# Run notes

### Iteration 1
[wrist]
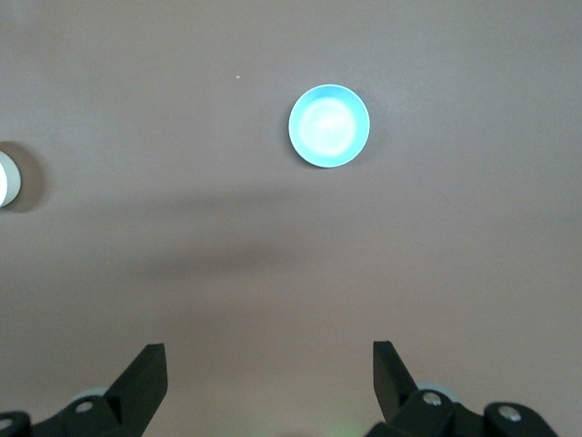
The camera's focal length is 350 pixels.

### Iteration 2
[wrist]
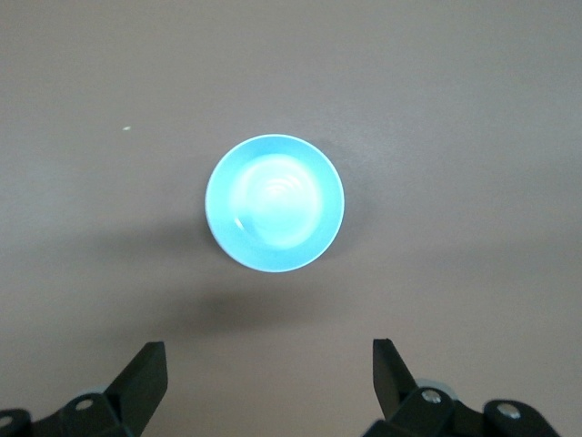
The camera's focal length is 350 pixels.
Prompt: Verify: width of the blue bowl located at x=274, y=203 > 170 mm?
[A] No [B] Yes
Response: A

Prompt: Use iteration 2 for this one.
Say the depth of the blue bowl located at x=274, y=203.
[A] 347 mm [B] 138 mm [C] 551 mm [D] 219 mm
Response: A

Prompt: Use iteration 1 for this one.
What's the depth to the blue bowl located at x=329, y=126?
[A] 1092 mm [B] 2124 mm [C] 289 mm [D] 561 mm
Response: D

